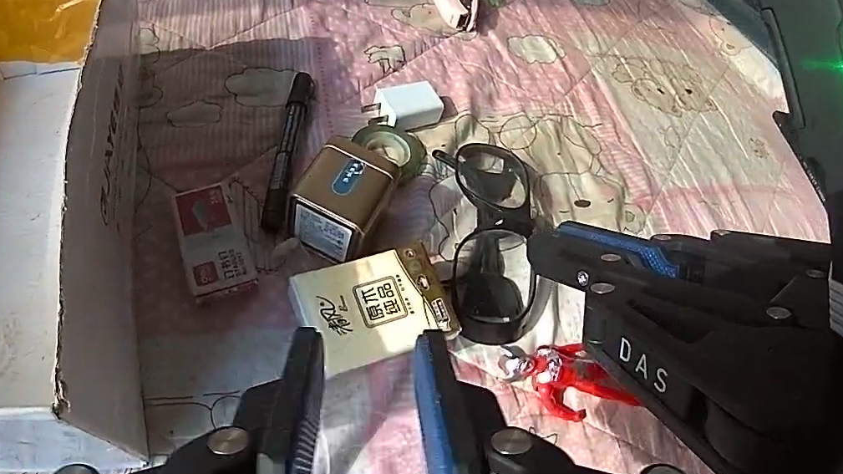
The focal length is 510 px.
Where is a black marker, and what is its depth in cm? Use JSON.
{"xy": [288, 159], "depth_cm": 33.0}
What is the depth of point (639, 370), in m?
0.102
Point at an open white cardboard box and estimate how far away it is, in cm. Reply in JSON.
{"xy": [100, 230], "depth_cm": 20.4}
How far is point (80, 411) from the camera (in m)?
0.136
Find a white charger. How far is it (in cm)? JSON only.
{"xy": [409, 109], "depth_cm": 36.6}
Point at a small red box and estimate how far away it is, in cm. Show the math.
Pixel: (213, 247)
Opposite edges: (179, 249), (245, 234)
Size in the image = √((245 − 179)² + (249 − 234)²) = 68 px
True size ≈ 3.9 cm
Distance = focal length × true size ÷ size in the image = 510 × 3.9 ÷ 68 = 29.2 cm
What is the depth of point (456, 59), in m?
0.439
